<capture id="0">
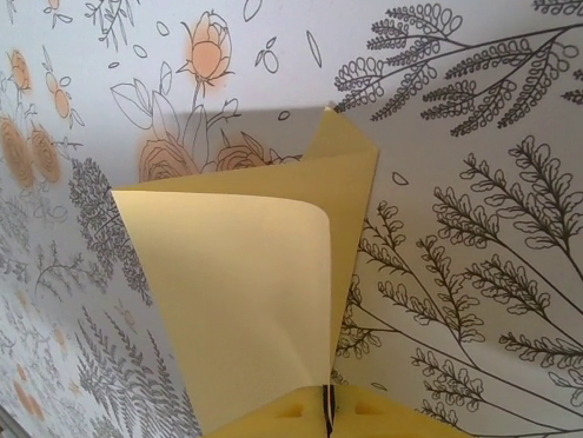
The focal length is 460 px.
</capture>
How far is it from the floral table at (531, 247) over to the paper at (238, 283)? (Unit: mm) approximately 87 millimeters
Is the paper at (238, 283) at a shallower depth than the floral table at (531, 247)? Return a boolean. false
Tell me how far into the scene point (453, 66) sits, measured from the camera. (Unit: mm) approximately 86 millimeters
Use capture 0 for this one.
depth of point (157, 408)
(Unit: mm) approximately 243 millimeters
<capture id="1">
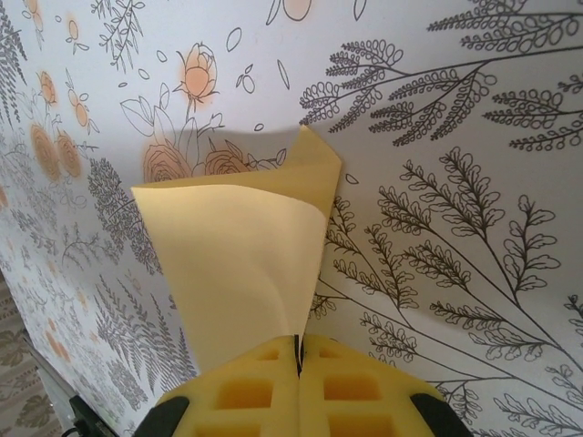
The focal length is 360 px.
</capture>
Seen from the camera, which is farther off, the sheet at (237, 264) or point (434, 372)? the sheet at (237, 264)
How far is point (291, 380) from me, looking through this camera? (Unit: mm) approximately 68 millimeters
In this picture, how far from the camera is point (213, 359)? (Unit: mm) approximately 192 millimeters
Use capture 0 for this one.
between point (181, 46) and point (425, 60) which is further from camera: point (181, 46)
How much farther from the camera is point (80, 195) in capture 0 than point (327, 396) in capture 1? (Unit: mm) 156 millimeters
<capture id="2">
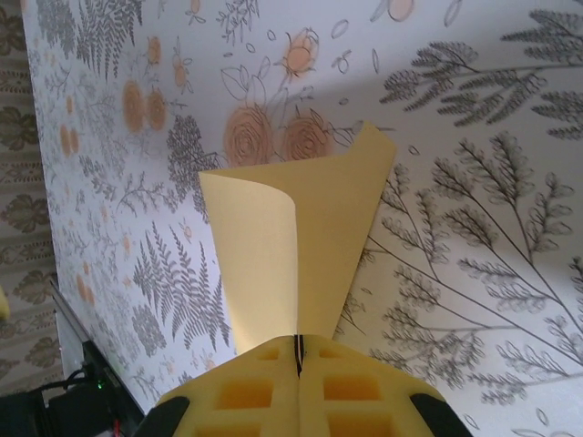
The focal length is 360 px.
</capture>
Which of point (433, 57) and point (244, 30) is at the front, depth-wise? point (433, 57)
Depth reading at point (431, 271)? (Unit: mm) approximately 127 millimeters
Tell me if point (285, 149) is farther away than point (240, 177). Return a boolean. true
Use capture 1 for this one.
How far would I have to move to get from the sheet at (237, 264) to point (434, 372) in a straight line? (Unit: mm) approximately 79 millimeters
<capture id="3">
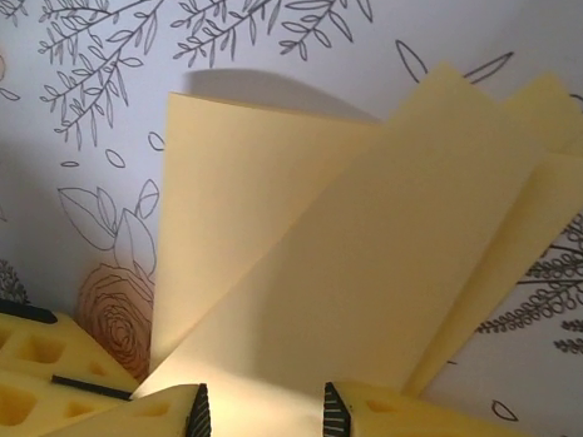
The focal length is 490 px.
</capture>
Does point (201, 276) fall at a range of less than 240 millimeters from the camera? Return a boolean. true
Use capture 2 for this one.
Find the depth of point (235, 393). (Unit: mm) approximately 71 millimeters
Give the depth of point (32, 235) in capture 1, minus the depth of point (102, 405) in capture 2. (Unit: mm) -83 millimeters
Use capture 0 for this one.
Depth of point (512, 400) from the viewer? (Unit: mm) approximately 98 millimeters
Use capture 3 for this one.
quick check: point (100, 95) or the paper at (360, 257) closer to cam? the paper at (360, 257)
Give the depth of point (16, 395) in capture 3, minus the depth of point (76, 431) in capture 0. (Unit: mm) -273 millimeters
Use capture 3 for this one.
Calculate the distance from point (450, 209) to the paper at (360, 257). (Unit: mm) approximately 18 millimeters
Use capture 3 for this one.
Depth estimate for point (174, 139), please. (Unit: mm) approximately 110 millimeters
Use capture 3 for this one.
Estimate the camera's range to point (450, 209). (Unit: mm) approximately 82 millimeters
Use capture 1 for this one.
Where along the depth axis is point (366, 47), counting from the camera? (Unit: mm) approximately 85 millimeters
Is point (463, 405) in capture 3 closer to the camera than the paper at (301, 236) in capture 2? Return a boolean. true
